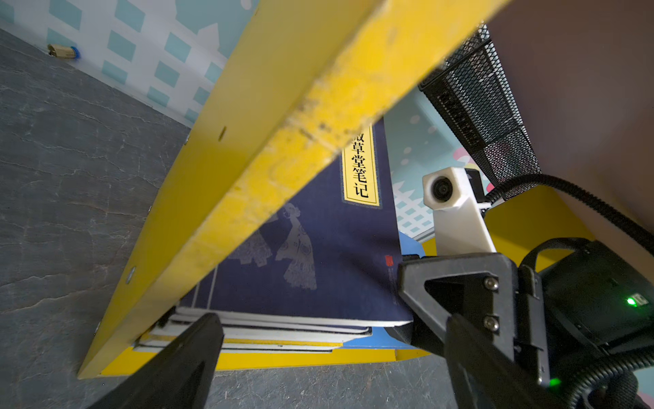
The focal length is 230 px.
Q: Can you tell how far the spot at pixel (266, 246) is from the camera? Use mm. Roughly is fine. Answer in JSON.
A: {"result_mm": 122}
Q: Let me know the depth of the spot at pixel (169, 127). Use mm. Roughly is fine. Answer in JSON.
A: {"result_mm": 378}
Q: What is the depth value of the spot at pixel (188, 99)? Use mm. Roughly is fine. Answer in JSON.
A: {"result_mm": 412}
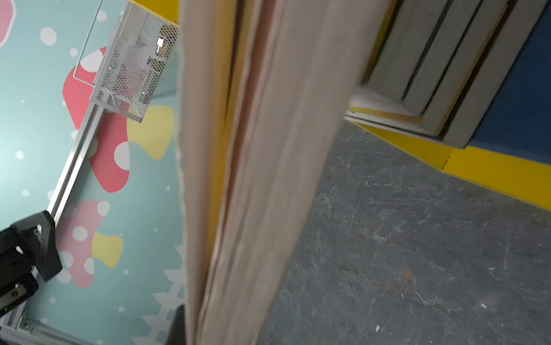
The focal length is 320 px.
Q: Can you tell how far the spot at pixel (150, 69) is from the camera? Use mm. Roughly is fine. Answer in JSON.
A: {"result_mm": 458}
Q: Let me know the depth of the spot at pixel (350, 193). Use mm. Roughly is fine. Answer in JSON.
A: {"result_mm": 486}
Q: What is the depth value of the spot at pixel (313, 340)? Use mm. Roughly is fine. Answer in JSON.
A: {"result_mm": 439}
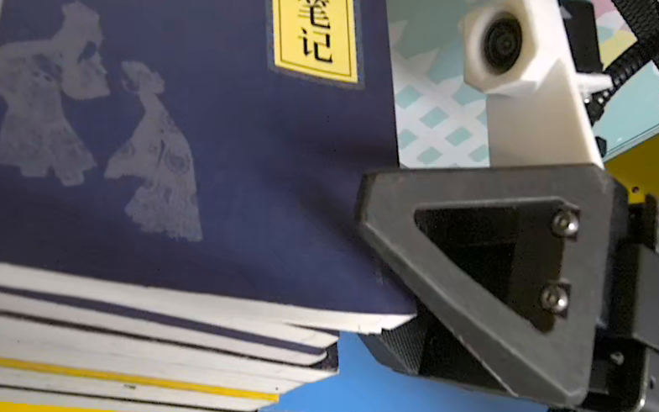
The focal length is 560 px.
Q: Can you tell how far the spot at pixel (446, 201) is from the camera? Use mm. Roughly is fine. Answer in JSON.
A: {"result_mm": 157}
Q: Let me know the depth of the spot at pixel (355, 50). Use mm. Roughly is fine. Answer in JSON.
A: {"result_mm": 201}
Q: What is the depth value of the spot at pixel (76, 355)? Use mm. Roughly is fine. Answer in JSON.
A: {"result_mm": 158}
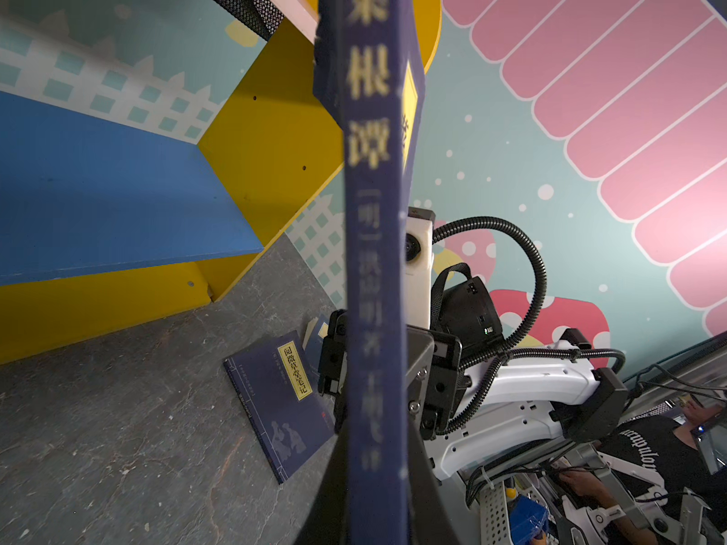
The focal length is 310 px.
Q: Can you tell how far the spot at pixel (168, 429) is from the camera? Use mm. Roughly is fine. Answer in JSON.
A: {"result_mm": 380}
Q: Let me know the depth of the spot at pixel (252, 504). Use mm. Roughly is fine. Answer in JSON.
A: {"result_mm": 399}
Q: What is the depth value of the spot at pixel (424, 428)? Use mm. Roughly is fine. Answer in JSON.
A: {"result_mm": 210}
